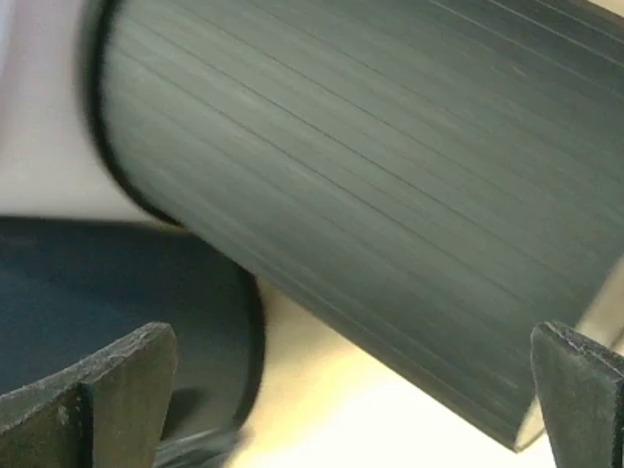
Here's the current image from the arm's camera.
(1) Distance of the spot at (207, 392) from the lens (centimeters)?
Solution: Approximately 49.8 centimeters
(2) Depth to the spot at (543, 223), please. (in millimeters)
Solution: Approximately 215 millimeters
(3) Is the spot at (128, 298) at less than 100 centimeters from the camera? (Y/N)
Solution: Y
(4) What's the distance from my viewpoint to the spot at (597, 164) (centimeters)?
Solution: Approximately 20.8 centimeters
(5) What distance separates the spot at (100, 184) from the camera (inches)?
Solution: Approximately 15.5 inches
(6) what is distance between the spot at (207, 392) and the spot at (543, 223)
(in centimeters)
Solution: Approximately 35.7 centimeters
